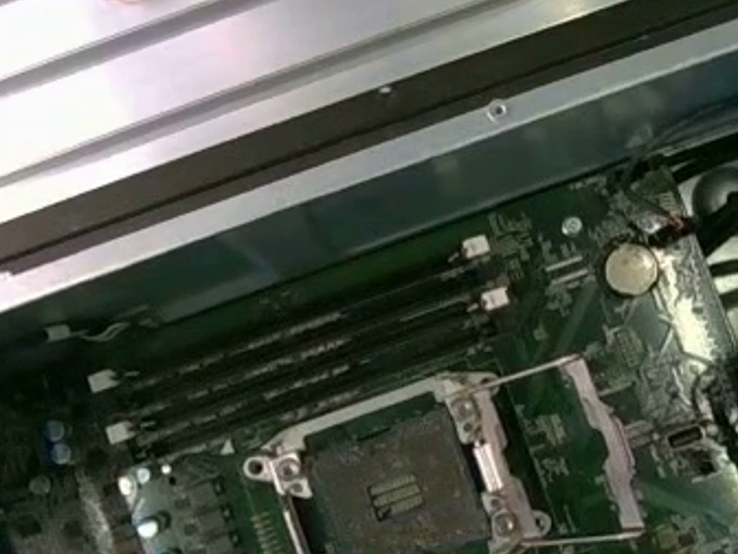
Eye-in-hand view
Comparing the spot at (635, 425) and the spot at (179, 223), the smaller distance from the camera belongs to the spot at (179, 223).
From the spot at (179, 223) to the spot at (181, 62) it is 199 mm.
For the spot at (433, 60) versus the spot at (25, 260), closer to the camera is the spot at (25, 260).
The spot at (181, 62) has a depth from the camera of 373 mm.
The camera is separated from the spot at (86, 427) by 335 mm.
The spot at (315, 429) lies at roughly 331 mm from the camera.
